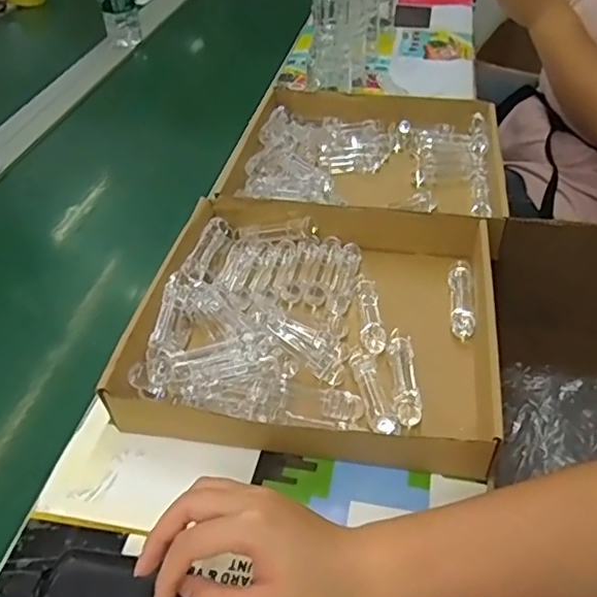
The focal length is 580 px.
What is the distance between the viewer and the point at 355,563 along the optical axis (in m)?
0.359

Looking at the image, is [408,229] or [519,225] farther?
[519,225]

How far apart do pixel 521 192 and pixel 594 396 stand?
0.324 meters

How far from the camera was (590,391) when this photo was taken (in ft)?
2.806

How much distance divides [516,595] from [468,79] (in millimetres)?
870

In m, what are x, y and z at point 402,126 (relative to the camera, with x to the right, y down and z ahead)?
(0.148, -0.244, 0.813)

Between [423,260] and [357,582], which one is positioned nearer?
[357,582]

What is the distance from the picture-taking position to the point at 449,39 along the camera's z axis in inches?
43.23

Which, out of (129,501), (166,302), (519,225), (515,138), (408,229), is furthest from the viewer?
(515,138)

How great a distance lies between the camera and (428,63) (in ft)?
3.415

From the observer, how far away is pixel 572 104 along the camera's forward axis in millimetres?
784

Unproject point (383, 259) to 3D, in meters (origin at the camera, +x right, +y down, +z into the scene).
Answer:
(0.092, -0.043, 0.629)

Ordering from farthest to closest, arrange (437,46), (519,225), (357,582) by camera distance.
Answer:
(437,46) > (519,225) > (357,582)

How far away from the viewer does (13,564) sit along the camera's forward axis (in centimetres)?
42.2

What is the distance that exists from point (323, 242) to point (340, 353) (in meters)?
0.157

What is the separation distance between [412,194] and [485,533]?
43.7 cm

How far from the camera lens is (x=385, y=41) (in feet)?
3.575

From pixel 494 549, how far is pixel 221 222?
0.406 metres

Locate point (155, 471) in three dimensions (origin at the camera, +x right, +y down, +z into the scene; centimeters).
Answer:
(-11.2, 13.5, 46.7)

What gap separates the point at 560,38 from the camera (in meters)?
0.747

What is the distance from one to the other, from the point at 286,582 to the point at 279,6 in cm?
158.6

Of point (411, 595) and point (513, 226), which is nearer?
point (411, 595)

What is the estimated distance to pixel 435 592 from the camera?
1.188 feet
